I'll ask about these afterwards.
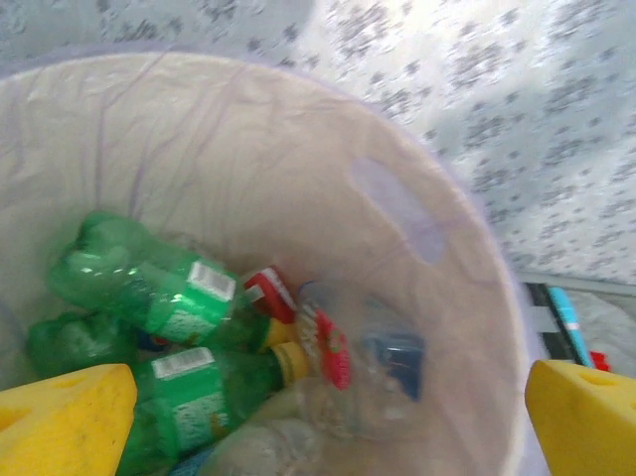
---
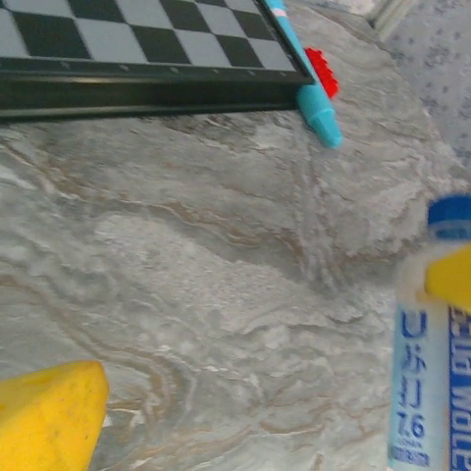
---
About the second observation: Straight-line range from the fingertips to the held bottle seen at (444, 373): 4 inches.
